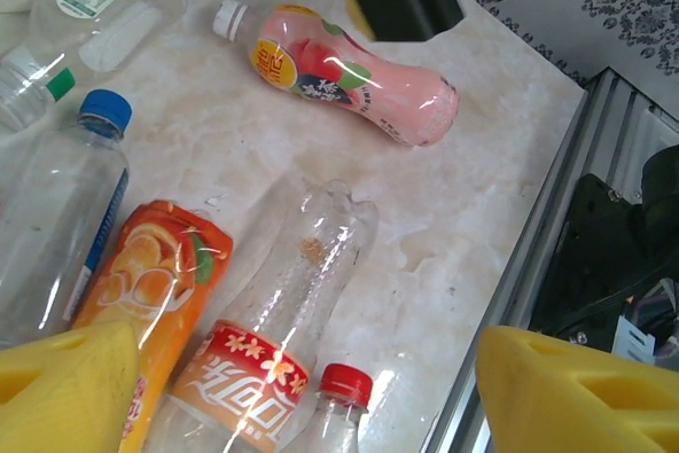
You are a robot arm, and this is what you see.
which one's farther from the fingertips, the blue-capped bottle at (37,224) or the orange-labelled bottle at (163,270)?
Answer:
blue-capped bottle
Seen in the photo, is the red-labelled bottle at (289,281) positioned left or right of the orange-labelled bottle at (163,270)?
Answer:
right
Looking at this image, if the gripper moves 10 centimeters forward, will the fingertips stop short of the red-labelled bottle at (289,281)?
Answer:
yes
